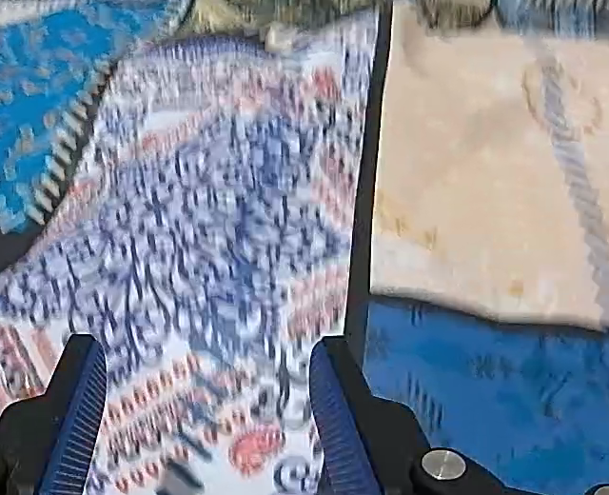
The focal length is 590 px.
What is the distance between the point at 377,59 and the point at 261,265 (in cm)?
12.8

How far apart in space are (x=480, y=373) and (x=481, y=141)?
0.420 feet

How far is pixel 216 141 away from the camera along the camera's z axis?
0.24 meters

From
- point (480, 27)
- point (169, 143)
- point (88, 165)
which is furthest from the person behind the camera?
point (480, 27)

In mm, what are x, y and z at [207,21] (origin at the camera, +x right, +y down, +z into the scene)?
(-68, -167, 408)

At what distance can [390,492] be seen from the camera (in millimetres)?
77

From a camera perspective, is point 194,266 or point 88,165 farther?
point 88,165

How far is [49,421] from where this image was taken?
0.267 feet

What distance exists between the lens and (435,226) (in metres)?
0.23

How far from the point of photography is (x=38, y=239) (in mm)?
264

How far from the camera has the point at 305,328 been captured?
189 mm

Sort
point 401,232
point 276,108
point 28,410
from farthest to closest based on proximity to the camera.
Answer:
point 276,108
point 401,232
point 28,410

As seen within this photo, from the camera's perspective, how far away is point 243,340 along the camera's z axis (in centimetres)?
18.6

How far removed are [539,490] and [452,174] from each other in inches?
5.70

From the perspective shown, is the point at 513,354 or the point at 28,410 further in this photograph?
the point at 513,354

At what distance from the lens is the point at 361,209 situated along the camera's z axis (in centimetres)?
23.3

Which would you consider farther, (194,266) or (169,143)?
(169,143)

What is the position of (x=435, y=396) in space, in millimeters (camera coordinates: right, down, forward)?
(41, 46, 175)

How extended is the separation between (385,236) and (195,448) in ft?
0.35

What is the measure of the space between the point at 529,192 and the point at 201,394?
166 millimetres

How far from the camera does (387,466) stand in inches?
3.25

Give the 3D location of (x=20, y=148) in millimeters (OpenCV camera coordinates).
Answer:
(-159, -56, 302)

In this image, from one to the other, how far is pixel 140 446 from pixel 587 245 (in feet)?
0.62
